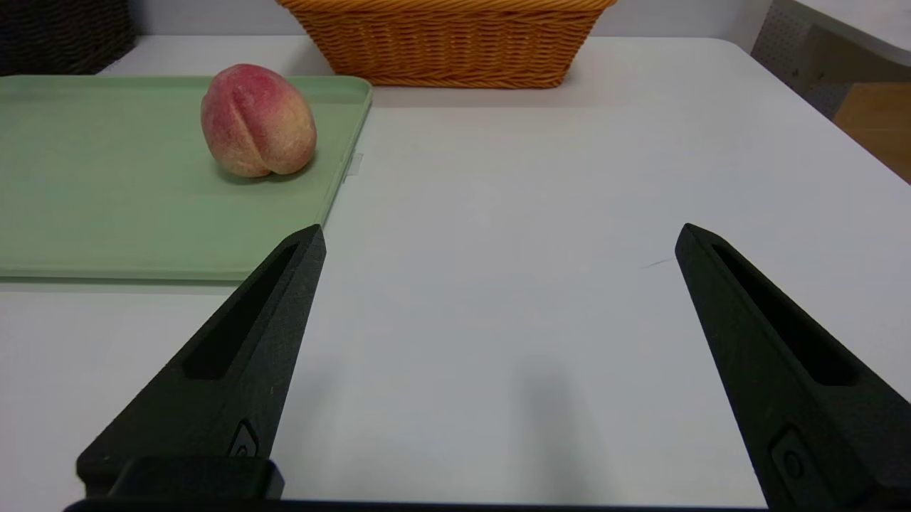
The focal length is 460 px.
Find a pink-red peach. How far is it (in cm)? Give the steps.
Pixel: (258, 119)
Opposite edges: (200, 120), (314, 120)
Span in pixels = 314 − 200 = 114 px
Physical span ≈ 7.1 cm
Depth = focal length × physical span ÷ span in pixels = 460 × 7.1 ÷ 114 = 28.6 cm
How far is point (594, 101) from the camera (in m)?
0.430
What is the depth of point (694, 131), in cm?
38.7
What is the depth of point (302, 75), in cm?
48.0
